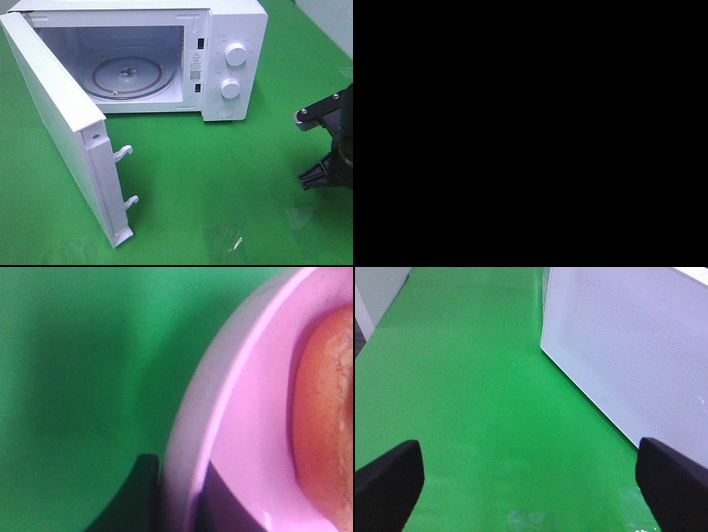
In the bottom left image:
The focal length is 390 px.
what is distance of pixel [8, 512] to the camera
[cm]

15.8 cm

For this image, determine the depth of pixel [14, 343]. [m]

0.153 m

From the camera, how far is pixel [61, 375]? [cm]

16.4 cm

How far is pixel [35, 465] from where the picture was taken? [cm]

16.2 cm

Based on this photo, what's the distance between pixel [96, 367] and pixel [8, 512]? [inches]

2.7 in

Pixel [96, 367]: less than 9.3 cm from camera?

no

